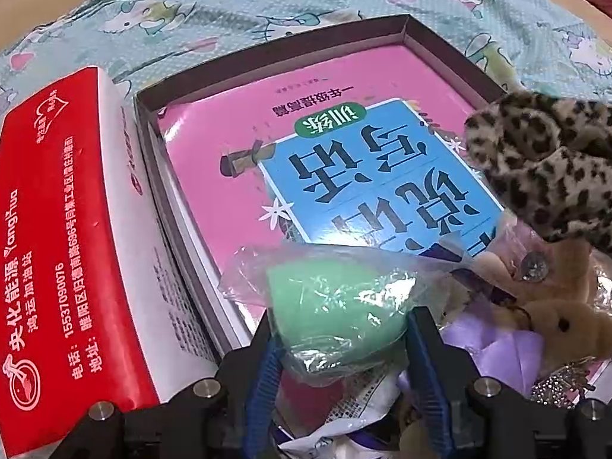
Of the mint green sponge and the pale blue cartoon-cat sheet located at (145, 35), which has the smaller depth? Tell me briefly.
The mint green sponge is closer.
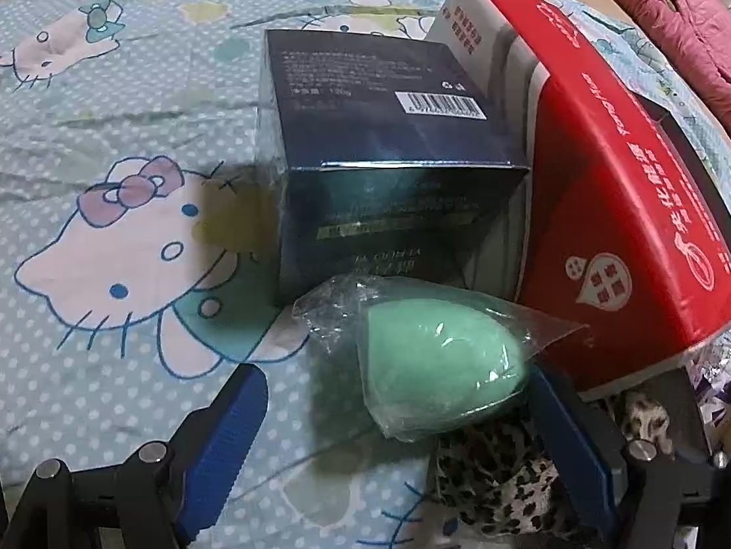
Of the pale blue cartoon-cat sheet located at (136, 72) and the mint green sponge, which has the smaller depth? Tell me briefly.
The mint green sponge is closer.
